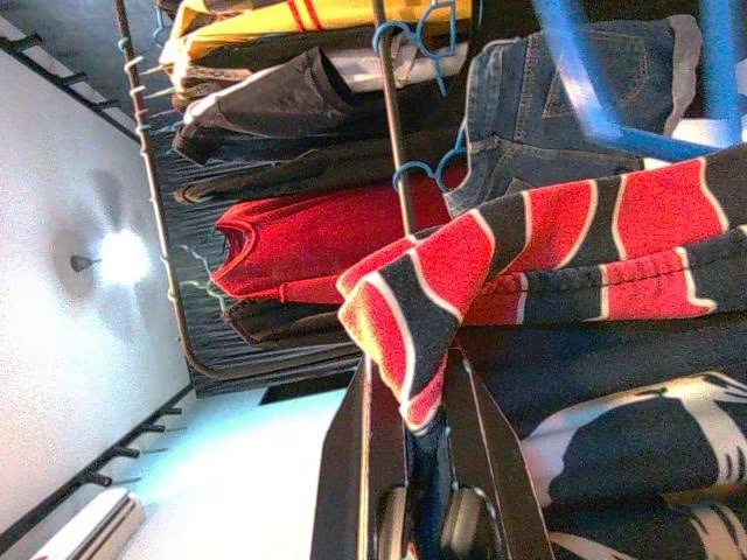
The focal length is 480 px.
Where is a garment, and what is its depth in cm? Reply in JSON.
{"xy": [292, 244], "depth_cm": 81.1}
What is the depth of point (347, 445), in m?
0.073
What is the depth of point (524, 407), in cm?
9.3
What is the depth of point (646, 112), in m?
0.575
